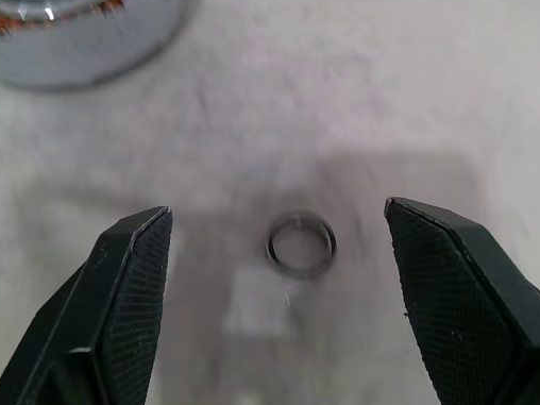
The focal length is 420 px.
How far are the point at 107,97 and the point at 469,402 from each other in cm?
14.4

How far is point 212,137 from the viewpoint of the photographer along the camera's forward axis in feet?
0.480

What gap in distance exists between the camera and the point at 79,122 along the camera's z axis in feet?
0.484

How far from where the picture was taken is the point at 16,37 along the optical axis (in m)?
0.137

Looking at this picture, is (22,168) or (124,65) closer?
(22,168)

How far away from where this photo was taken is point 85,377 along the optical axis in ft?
0.194

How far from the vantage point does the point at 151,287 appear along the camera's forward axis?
0.087m

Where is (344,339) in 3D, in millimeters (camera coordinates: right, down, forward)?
(20, 36, 114)

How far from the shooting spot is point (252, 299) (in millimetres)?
119

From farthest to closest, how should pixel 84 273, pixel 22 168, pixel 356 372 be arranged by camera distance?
pixel 22 168 > pixel 356 372 > pixel 84 273

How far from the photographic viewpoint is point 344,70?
0.538ft

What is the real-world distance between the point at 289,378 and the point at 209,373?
0.021 meters

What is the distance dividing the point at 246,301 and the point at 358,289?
3.2 cm

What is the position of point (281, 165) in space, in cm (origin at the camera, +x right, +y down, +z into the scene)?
(0.3, -1.2, 14.2)

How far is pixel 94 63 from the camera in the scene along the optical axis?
0.504 ft

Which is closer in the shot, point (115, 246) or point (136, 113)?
point (115, 246)

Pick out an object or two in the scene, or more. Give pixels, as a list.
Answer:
- small ring [301,243]

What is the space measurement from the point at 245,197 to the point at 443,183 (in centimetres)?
6.4
